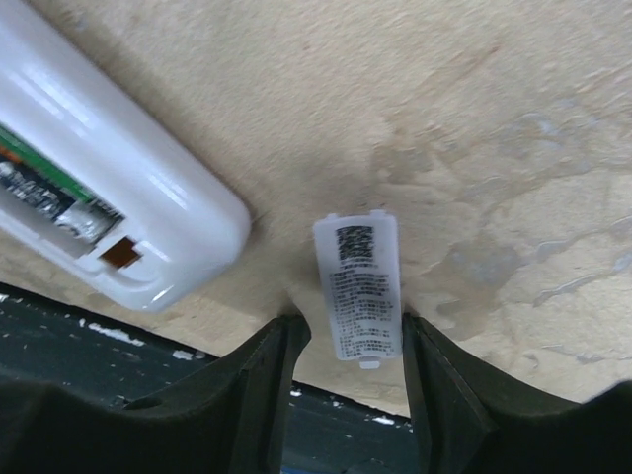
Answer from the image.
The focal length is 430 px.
| the surface at [9, 68] depth | 3.4 inches |
| the surface at [48, 91] observed depth | 3.5 inches |
| distance camera to the surface at [451, 404] | 3.2 inches |
